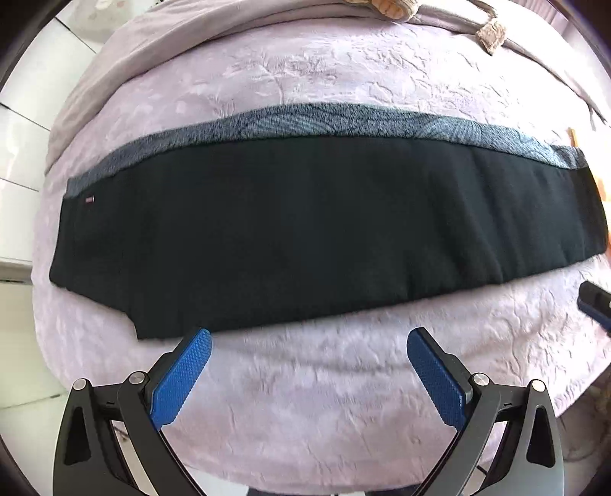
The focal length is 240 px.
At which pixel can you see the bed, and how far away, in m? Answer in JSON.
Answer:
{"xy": [306, 382], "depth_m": 0.163}

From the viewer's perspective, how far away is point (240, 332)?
17.4 centimetres

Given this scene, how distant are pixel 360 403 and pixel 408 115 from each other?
9.68 inches

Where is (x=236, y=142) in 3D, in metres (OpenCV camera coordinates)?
(-0.059, -0.099, 0.176)

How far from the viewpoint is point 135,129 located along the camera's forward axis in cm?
21.1

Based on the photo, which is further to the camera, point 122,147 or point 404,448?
point 122,147

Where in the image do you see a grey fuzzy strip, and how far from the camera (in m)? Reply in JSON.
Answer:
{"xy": [344, 122], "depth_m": 0.170}

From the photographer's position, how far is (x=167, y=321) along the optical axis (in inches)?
6.73

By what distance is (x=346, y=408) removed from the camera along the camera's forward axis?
155 millimetres

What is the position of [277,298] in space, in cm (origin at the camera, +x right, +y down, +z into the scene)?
(-2.0, 2.7, 16.2)

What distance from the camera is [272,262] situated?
0.539 ft

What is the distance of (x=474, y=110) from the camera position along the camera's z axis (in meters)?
0.168

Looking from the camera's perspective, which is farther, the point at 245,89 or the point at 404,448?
the point at 245,89

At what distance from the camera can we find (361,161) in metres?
0.166

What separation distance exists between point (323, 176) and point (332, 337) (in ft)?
0.389

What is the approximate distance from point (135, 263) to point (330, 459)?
0.248 metres

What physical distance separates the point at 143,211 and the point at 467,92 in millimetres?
362

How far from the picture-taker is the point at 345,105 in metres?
0.167

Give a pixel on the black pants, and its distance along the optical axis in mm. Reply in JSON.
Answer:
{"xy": [306, 225], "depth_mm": 163}
